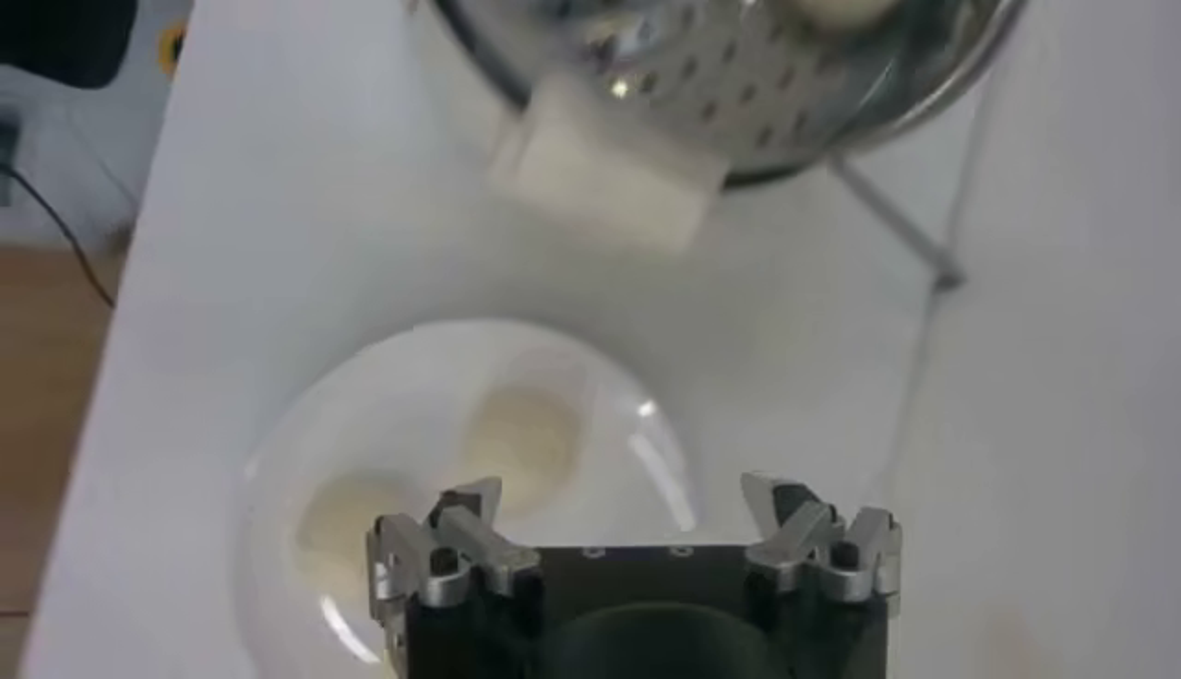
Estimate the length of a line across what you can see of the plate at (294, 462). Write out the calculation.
Physical span ≈ 29.9 cm
Opposite edges: (235, 571), (654, 397)
Span in the image = sqrt((654 - 235)^2 + (571 - 397)^2) = 454 px
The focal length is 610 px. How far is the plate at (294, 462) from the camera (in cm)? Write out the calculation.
Depth = focal length * physical span / span in the image = 610 * 29.9 / 454 = 40.2 cm
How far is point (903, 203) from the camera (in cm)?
49.8
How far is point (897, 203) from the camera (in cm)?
49.6
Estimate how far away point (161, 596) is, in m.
0.38
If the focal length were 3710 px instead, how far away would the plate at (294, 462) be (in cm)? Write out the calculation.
Depth = focal length * physical span / span in the image = 3710 * 29.9 / 454 = 244.3 cm
